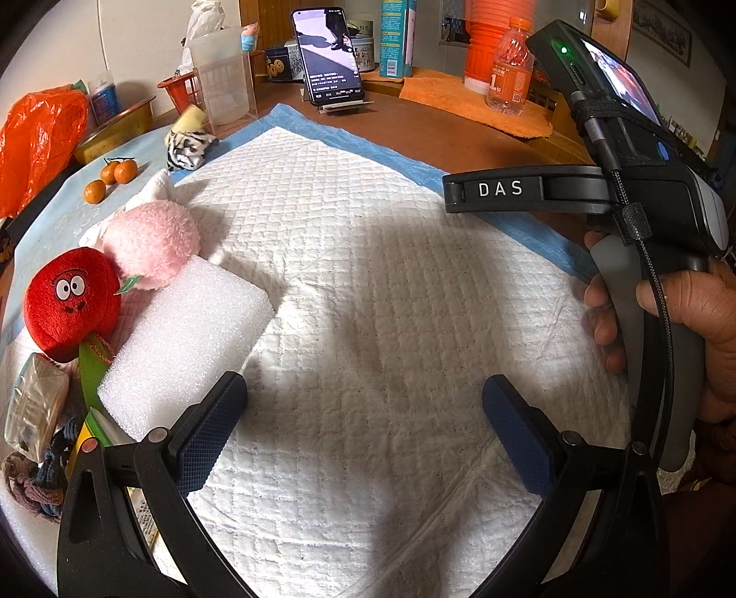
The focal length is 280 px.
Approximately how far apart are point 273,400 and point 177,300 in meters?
0.064

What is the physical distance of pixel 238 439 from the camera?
97mm

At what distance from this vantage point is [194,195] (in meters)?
0.198

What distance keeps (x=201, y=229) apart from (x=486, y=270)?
188 mm

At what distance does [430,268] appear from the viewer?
0.152m

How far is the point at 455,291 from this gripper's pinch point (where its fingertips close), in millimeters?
63

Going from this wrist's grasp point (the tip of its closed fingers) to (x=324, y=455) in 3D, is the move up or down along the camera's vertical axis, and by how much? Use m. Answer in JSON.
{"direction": "down", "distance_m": 0.025}

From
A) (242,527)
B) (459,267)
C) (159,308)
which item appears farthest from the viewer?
(459,267)

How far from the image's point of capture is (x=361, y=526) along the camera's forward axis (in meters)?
0.080

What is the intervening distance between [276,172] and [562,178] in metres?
0.203

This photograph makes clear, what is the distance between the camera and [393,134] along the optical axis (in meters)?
0.275

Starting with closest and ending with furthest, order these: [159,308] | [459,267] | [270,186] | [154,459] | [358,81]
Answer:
[154,459] → [159,308] → [459,267] → [270,186] → [358,81]

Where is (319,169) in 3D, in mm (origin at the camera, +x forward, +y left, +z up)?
(212, 37, 107)

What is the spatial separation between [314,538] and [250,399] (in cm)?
6.3

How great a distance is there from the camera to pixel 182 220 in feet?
0.426

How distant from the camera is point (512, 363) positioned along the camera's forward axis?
0.120m

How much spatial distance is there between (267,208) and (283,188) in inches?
0.97

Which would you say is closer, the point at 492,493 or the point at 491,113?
the point at 492,493

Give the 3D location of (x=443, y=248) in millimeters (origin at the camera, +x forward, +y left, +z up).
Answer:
(162, -47, 31)

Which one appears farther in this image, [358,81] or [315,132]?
[358,81]

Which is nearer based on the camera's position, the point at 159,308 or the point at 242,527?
the point at 242,527

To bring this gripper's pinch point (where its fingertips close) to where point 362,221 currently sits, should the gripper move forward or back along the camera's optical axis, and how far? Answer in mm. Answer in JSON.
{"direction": "forward", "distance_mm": 42}

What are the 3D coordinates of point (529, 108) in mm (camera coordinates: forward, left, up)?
(480, -397, 463)

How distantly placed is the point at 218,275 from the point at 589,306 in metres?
0.204

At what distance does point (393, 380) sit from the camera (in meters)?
0.115

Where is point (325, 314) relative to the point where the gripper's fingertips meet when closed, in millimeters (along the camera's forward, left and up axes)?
(1, 18, 28)

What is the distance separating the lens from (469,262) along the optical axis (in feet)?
0.513
